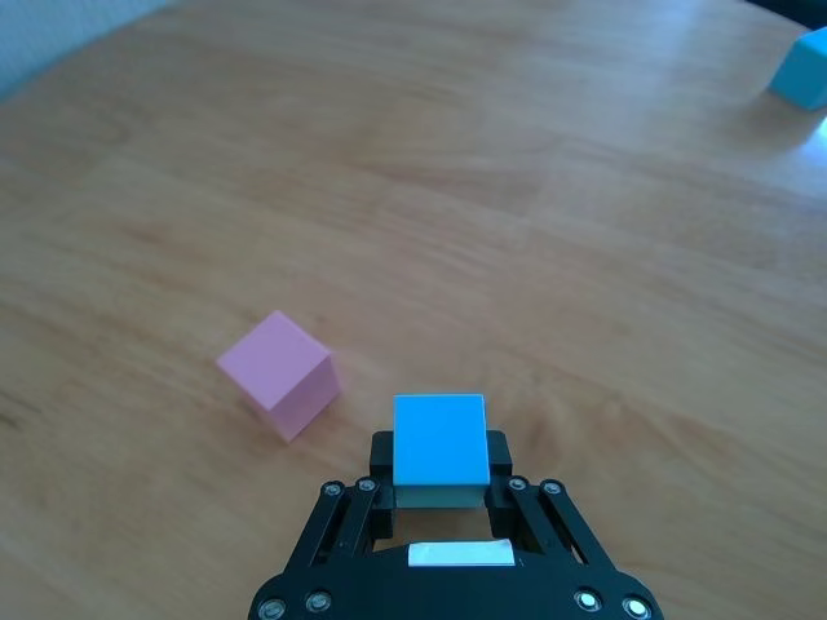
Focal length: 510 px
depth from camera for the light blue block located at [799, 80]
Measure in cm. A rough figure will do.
Around 30 centimetres.

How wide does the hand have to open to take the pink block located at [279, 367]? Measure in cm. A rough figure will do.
roughly 4 centimetres

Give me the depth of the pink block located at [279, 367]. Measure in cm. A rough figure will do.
18 centimetres, roughly.

